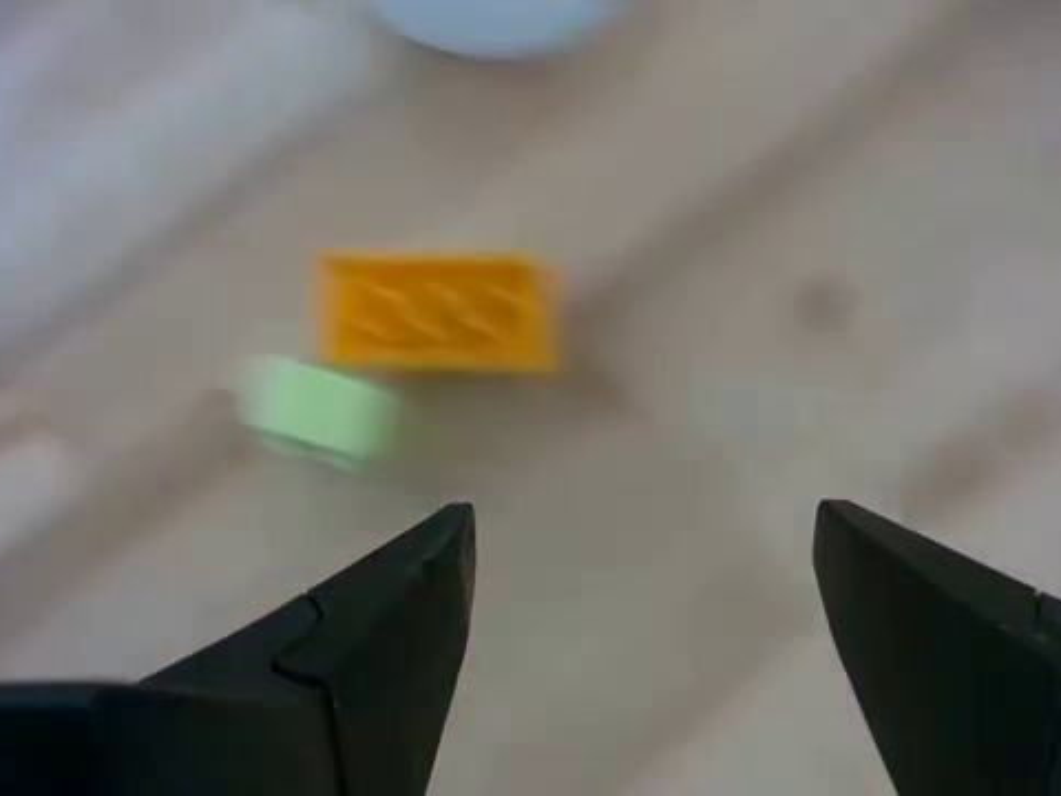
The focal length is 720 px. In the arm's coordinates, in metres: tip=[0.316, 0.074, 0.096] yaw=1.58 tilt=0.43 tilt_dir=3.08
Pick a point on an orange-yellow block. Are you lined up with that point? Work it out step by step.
Orange-yellow block: at (421, 310)
Spot straight below the gripper: (609, 496)
Gap right in the picture ≈ -0.055 m
Gap up in the picture ≈ 0.054 m
Picture right, in the arm's axes = (cos(yaw), sin(yaw)) = (cos(1.58), sin(1.58)) = (-0.009, 1.000)
Picture up, in the arm's axes = (-sin(yaw), cos(yaw)) = (-1.000, -0.009)
Move = gap right × picture right + gap up × picture up = -0.055 × (-0.009, 1.000) + 0.054 × (-1.000, -0.009) = (-0.054, -0.055) m
New position = tip + move = (0.316, 0.074) + (-0.054, -0.055) = (0.262, 0.019) m
Length of the move = √((-0.054)² + (-0.055)²) = 0.077 m
Lined up (within 0.02 m)? 0.077 ≥ 0.02, so no
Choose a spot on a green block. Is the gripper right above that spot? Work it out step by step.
Green block: at (312, 407)
Spot straight below the gripper: (609, 496)
Gap right in the picture ≈ -0.080 m
Gap up in the picture ≈ 0.025 m
Picture right, in the arm's axes = (cos(yaw), sin(yaw)) = (cos(1.58), sin(1.58)) = (-0.009, 1.000)
Picture up, in the arm's axes = (-sin(yaw), cos(yaw)) = (-1.000, -0.009)
Move = gap right × picture right + gap up × picture up = -0.080 × (-0.009, 1.000) + 0.025 × (-1.000, -0.009) = (-0.024, -0.080) m
New position = tip + move = (0.316, 0.074) + (-0.024, -0.080) = (0.292, -0.006) m
Length of the move = √((-0.024)² + (-0.080)²) = 0.084 m
Lined up (within 0.02 m)? 0.084 ≥ 0.02, so no
